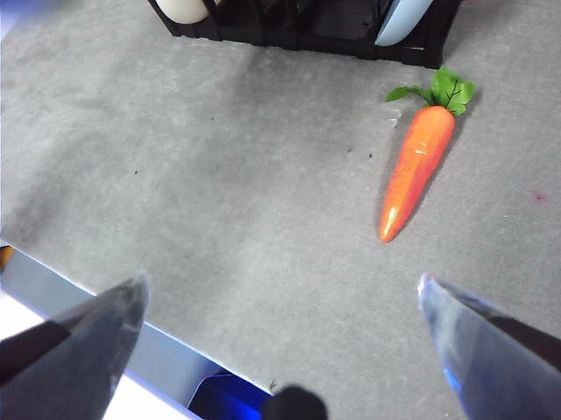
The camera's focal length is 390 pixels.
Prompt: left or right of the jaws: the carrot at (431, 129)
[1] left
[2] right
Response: [2] right

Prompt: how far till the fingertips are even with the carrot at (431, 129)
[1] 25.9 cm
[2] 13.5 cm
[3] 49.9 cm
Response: [1] 25.9 cm

